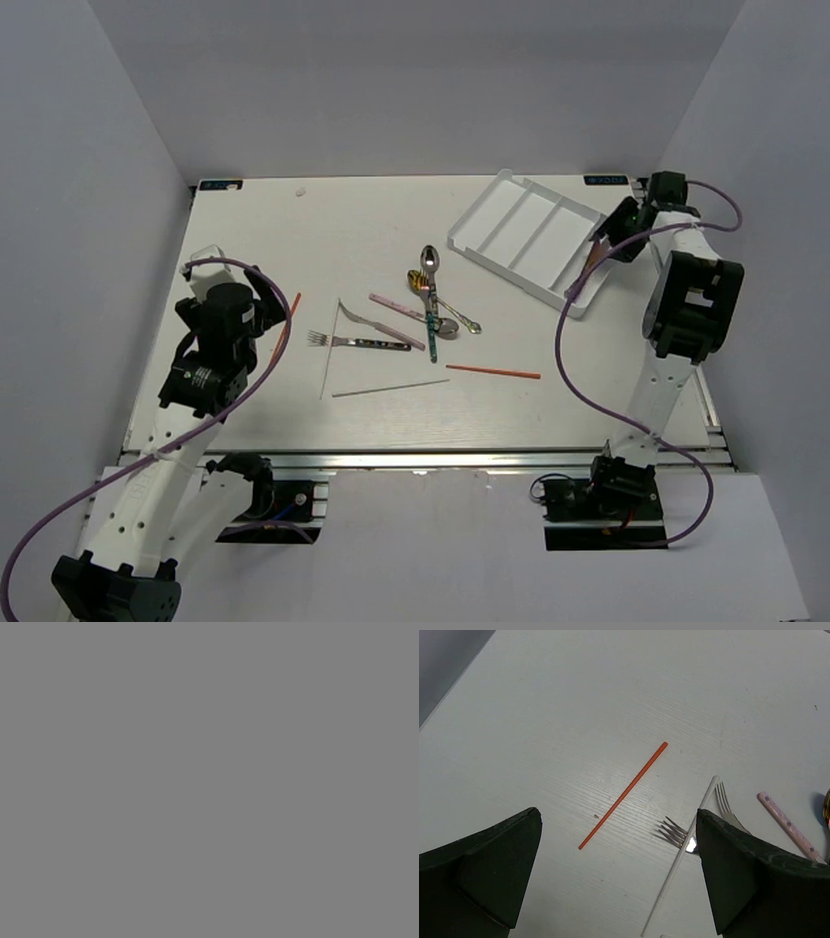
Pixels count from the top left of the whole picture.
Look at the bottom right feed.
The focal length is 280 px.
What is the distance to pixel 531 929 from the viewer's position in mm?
320

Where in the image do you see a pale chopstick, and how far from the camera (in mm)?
(679, 858), 363 mm

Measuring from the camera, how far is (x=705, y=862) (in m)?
0.130

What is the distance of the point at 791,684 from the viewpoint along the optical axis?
461mm

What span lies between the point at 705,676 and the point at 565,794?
0.286 metres

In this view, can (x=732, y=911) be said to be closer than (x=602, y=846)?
Yes

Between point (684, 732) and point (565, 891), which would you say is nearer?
point (565, 891)

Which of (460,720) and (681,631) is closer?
(460,720)

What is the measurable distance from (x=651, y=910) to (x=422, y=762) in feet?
1.114

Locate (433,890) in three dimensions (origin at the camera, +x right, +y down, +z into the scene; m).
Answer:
(-0.047, 0.026, 0.069)

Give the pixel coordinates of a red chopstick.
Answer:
(623, 795)

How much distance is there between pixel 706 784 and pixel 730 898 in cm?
31.0

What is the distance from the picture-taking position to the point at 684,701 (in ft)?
1.386

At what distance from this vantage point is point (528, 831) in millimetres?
132

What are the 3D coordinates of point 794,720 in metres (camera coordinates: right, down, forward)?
(0.275, -0.103, 0.445)

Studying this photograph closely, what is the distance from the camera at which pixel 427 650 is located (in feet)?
1.183

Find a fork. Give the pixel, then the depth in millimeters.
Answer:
[675, 833], 372 millimeters

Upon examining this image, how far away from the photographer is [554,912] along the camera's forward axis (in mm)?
327

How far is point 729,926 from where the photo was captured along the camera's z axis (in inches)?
3.94

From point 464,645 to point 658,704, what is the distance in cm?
29.3
